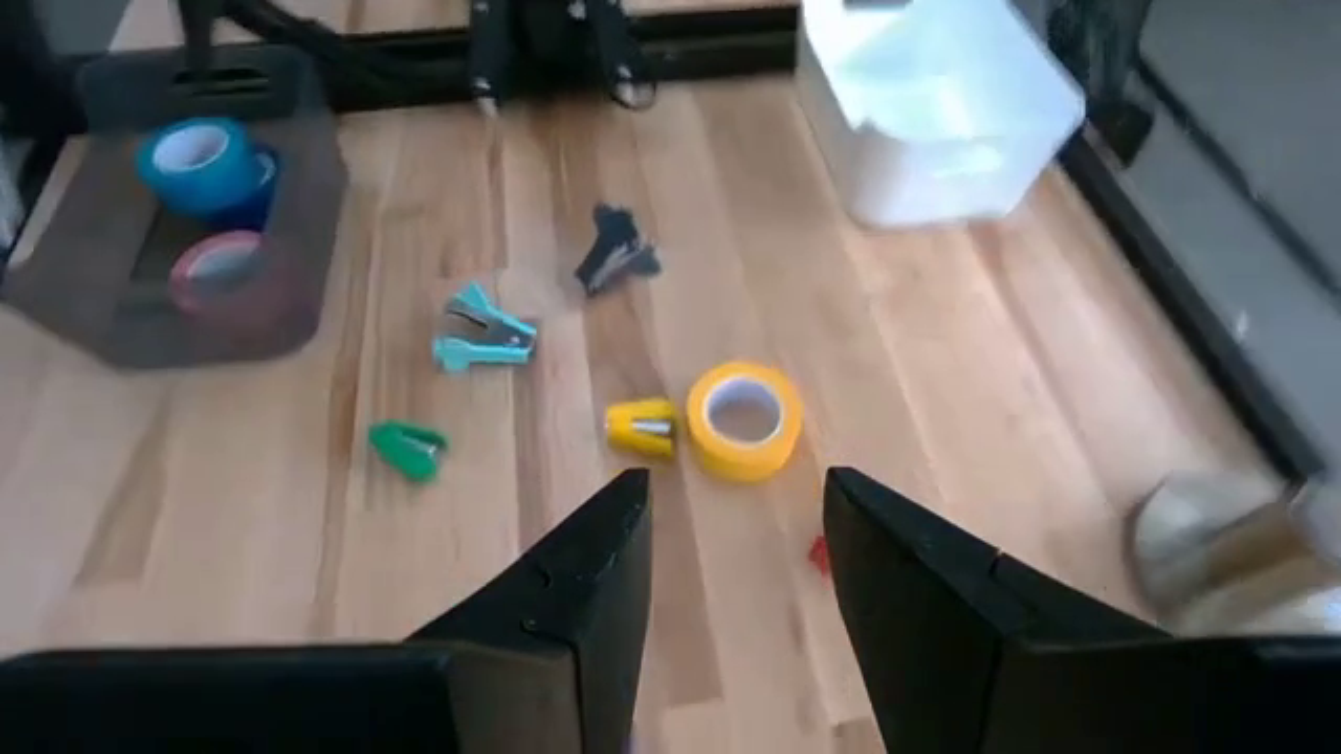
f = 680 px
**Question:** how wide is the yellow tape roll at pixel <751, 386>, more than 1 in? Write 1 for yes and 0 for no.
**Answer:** 1

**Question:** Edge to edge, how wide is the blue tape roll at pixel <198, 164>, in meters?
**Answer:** about 0.062 m

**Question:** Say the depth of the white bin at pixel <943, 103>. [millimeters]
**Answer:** about 474 mm

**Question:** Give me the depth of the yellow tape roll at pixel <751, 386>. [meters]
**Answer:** about 0.366 m

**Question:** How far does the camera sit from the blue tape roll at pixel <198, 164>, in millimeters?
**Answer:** about 414 mm

